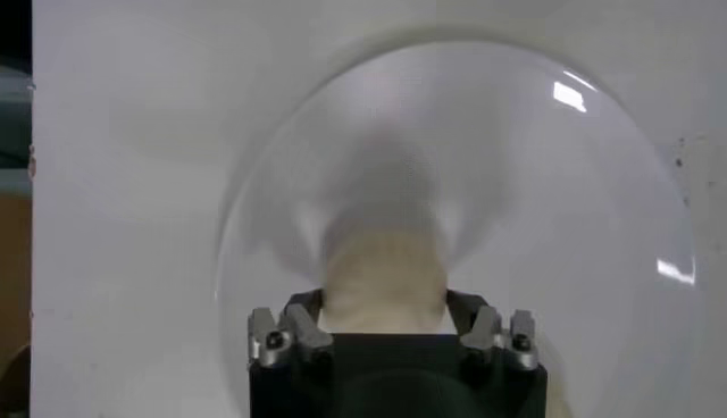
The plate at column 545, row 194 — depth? Roughly 26cm.
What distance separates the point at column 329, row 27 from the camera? Roughly 25cm.
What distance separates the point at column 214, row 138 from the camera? Roughly 24cm.
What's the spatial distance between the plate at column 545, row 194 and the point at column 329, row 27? Roughly 19cm.
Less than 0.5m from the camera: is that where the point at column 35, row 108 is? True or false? True.
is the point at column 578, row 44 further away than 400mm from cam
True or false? False.
